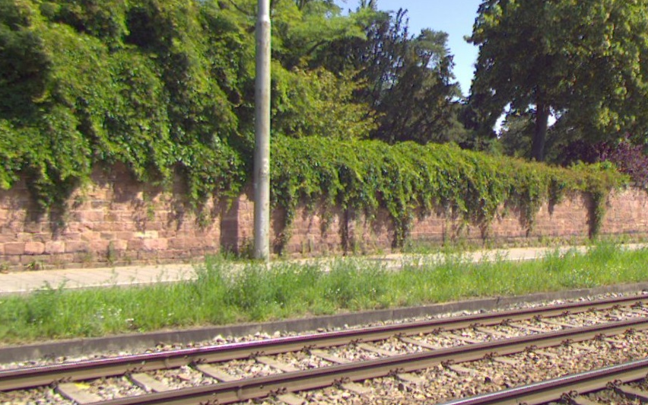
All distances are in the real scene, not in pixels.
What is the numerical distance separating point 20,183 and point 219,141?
388 centimetres

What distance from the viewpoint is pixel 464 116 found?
2878 inches

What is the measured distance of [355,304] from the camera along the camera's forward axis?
32.4 feet

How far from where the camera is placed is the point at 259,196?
644 inches

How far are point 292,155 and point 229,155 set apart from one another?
1.70 m

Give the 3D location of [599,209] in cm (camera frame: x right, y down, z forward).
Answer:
(928, 24, 2461)

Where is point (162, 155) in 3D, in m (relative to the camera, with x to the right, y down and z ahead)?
(-3.04, -0.86, 14.83)

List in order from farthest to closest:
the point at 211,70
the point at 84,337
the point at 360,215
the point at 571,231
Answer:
1. the point at 571,231
2. the point at 360,215
3. the point at 211,70
4. the point at 84,337

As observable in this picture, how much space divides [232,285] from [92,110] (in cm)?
618

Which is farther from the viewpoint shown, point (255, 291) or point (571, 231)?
point (571, 231)

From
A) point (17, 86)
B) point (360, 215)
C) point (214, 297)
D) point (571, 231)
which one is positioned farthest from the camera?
point (571, 231)

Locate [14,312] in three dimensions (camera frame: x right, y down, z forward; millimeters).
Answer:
(-3177, 1098, 8181)

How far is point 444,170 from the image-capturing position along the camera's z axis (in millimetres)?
19542

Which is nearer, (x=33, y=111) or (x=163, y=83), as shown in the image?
(x=33, y=111)

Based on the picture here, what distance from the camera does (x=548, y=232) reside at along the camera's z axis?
2284cm

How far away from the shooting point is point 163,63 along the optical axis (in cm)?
1475

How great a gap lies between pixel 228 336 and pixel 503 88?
22263 mm

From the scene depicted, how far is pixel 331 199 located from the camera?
17473 mm

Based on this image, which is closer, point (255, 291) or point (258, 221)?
point (255, 291)

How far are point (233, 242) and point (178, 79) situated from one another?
3235mm

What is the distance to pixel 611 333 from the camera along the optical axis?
8.98m

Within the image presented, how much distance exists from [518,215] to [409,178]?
4734 millimetres

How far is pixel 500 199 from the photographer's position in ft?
70.3
